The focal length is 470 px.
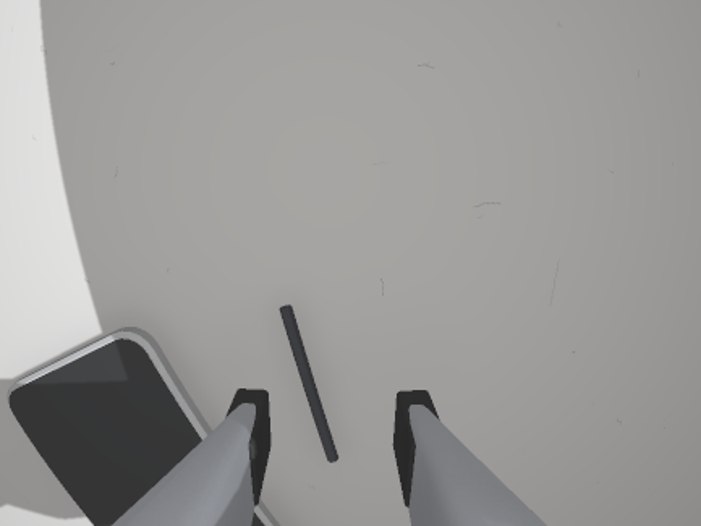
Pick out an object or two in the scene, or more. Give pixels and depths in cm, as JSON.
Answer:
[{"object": "phone", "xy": [133, 439], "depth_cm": 14.5}]

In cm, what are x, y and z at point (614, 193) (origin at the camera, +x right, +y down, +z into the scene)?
(9.3, -2.3, 14.6)

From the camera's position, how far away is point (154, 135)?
13.4cm

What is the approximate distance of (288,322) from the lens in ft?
0.474

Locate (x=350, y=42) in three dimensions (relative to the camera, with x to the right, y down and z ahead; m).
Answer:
(0.000, -0.067, 0.132)

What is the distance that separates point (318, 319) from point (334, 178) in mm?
45

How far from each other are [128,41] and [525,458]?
0.681 feet

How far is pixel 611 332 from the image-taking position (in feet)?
0.513

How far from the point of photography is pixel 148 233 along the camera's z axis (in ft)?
0.460

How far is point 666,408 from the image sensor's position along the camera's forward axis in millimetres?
166

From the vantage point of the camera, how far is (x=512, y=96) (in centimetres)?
13.8

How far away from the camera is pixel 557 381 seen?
0.159 metres

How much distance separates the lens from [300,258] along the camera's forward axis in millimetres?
144
